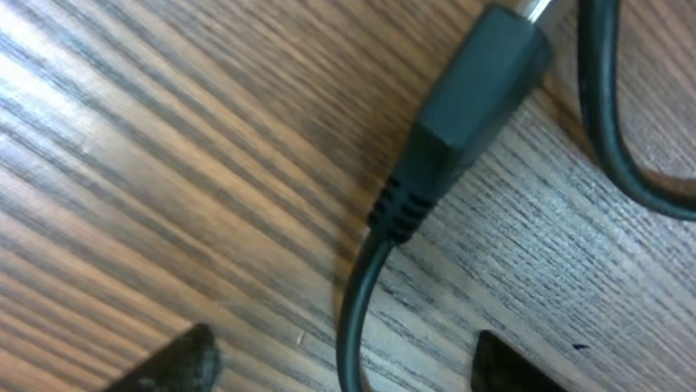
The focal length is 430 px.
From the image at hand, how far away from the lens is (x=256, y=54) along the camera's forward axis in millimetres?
79

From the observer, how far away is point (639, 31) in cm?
8.0

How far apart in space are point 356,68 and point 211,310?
66mm

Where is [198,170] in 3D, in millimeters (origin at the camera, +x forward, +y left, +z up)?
(88, 31, 5)

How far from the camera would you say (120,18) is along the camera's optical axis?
0.075 m

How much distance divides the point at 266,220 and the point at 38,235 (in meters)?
0.050

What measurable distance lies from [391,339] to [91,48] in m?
0.092

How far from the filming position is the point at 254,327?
0.351 feet

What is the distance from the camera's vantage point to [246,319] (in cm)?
10.6

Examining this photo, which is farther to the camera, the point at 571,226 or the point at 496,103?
the point at 571,226

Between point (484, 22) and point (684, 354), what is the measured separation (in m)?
0.114

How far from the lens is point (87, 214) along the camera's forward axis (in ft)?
0.300

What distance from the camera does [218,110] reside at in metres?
0.083

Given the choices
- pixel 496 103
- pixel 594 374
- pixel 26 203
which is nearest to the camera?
pixel 496 103

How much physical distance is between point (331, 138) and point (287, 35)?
2.1 cm

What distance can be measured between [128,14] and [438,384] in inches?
4.48

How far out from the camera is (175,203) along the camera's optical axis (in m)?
0.091

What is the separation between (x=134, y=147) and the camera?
0.085m

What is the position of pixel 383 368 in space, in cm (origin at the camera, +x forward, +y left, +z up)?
(11.5, -0.9, -4.6)

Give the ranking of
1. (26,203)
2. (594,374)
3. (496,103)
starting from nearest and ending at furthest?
(496,103), (26,203), (594,374)

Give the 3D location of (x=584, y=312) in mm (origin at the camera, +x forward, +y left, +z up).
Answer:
(110, -61, -30)

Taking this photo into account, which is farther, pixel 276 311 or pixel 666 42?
pixel 276 311

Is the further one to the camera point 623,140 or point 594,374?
point 594,374
